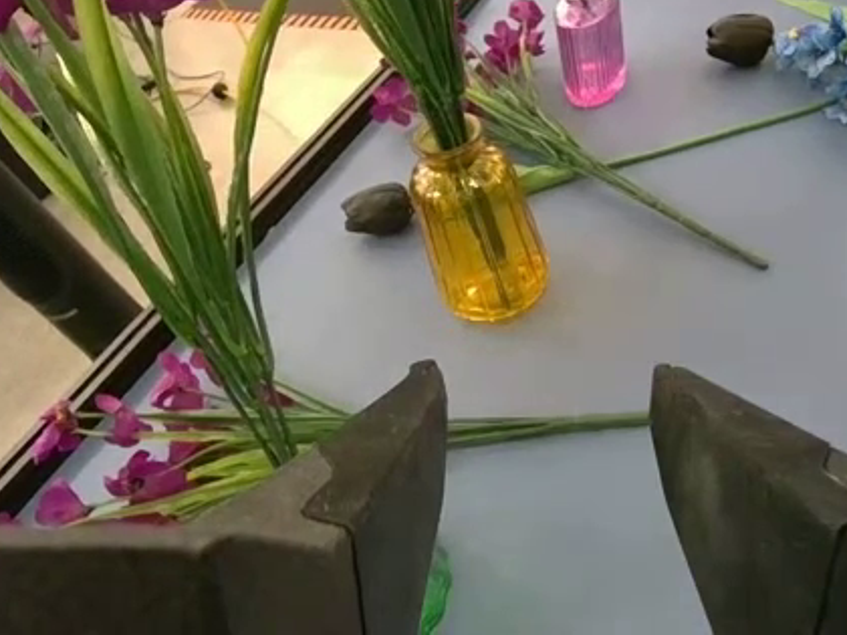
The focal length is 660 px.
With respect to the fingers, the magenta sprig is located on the left.
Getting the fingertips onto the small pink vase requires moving 2.2 inches to the right, 2.2 inches up and 15.5 inches forward.
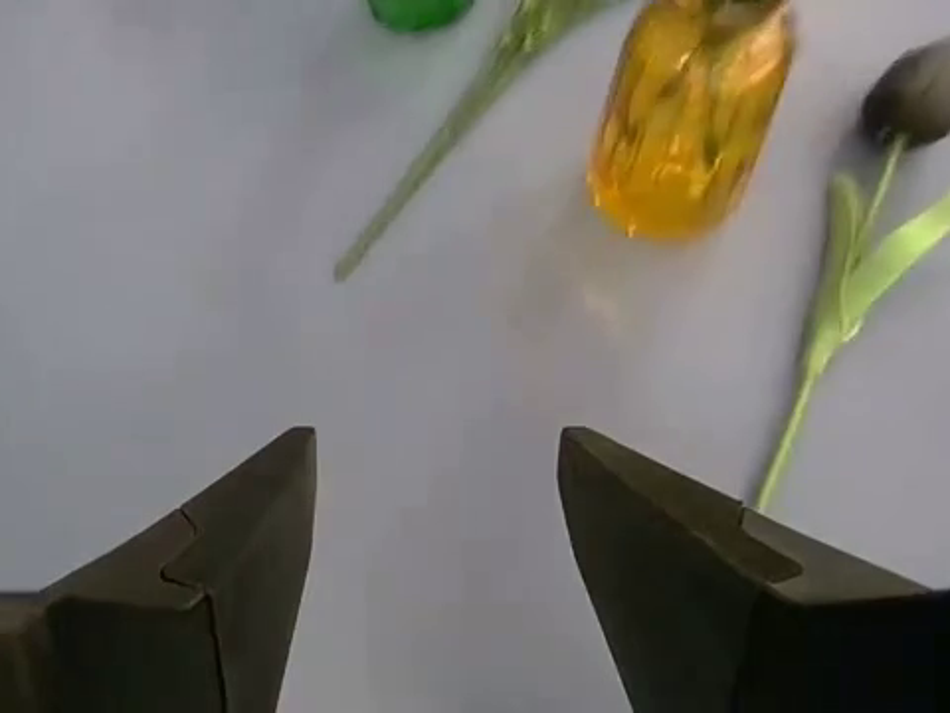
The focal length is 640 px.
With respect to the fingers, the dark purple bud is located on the right.
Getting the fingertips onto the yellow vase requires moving 3.4 inches to the right, 2.2 inches up and 5.0 inches forward.
